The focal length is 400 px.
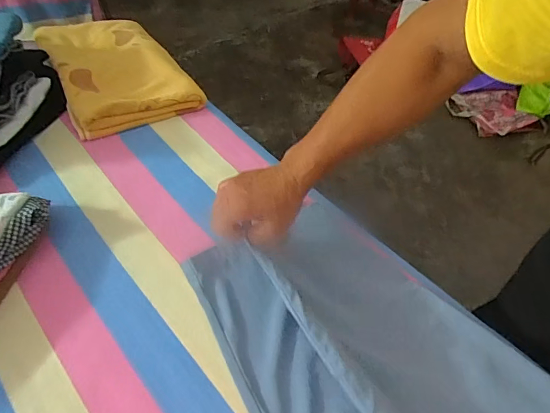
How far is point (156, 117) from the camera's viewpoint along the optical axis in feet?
2.23

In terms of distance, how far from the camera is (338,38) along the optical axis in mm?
1908

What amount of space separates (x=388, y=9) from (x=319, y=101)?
0.80 m

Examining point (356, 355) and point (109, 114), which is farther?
point (109, 114)

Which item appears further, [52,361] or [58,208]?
[58,208]

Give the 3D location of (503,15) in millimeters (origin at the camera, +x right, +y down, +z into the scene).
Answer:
(123, -102, 215)

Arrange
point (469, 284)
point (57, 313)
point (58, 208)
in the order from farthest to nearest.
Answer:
1. point (469, 284)
2. point (58, 208)
3. point (57, 313)

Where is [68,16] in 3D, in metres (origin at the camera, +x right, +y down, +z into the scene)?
(-0.668, -0.616, 1.299)

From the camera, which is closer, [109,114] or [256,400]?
[256,400]

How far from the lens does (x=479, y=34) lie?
0.24 meters

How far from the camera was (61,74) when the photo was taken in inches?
26.80

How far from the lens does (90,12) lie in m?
1.37

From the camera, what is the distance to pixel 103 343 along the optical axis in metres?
0.45

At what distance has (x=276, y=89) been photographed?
1.63 m

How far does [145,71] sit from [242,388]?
56.5 cm

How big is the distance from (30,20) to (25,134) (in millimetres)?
916

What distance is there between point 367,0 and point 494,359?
6.636 ft

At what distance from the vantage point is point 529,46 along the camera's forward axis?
0.21 metres

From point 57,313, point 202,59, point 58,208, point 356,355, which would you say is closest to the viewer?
point 356,355

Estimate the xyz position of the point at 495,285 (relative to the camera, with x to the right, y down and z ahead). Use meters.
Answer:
(0.594, 0.214, 1.081)

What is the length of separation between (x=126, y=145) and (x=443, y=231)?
0.96 m

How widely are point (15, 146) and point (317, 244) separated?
0.49 metres

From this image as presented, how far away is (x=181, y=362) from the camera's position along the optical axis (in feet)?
1.45
